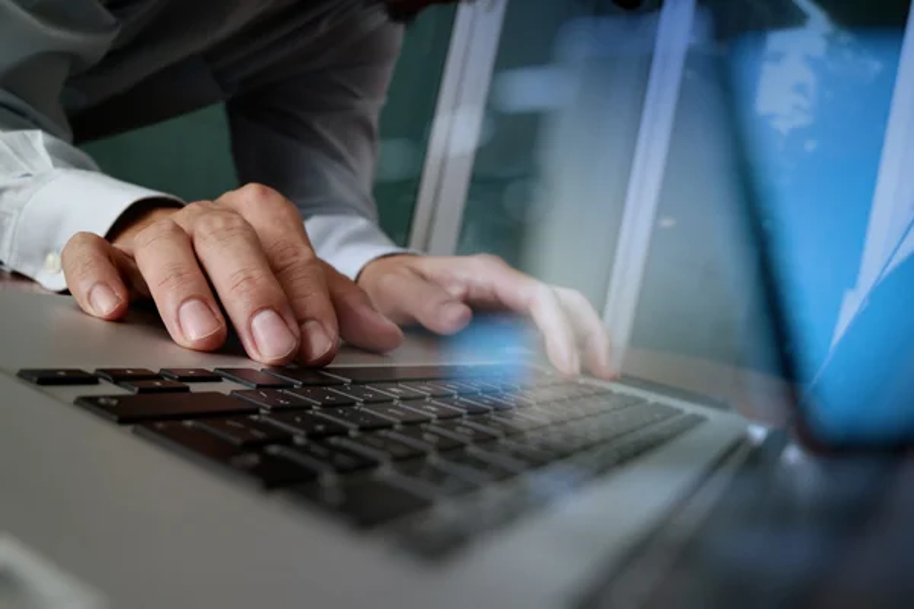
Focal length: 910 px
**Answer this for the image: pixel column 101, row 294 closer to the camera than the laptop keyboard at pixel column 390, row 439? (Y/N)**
N

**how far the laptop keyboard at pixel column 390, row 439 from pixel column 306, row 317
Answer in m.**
approx 0.120 m

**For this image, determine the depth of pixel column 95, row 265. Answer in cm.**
I'd estimate 35.2 cm.

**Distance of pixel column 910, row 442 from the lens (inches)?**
Roughly 12.4 in.

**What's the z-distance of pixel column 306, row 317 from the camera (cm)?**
Somewhere near 35.7 cm.

